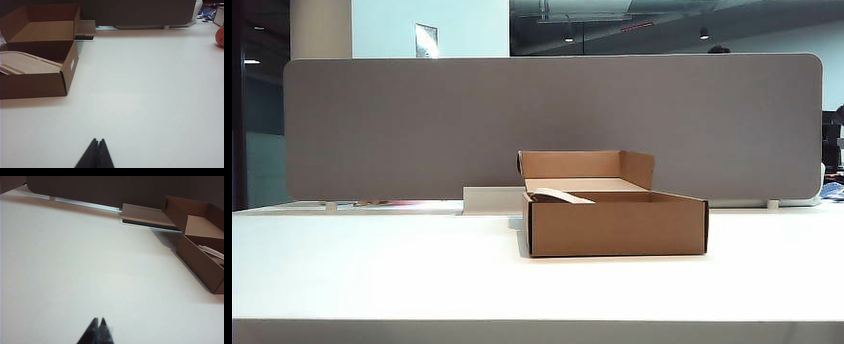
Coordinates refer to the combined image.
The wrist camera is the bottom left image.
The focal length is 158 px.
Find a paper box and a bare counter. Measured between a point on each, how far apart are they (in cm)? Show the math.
Paper box: pixel (200, 263), depth ~ 40.5 cm
Bare counter: pixel (87, 263), depth ~ 38.0 cm
Difference across the image ~ 28.1 cm
Depth difference = 40.5 - 38.0 = 2.5 cm
Distance = sqrt(difference across the image**2 + depth difference**2) = sqrt(28.1**2 + 2.5**2) = 28.2 cm
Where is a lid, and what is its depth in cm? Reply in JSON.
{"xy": [202, 226], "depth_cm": 59.5}
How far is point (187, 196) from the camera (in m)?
0.700
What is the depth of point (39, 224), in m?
0.512
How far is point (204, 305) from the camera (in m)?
0.325
